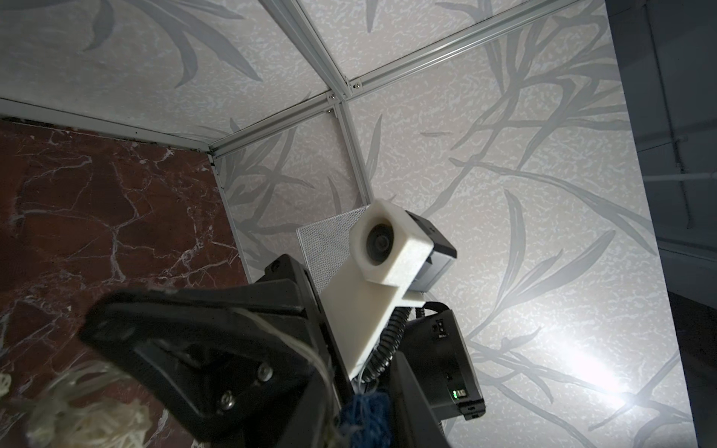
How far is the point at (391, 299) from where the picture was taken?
Roughly 4.6in
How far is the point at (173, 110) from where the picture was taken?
Roughly 19.7in
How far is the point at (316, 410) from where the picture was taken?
Roughly 2.6in
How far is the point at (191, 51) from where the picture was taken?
Roughly 14.9in
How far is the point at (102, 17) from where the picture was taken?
Roughly 11.3in
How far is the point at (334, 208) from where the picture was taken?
Roughly 27.0in
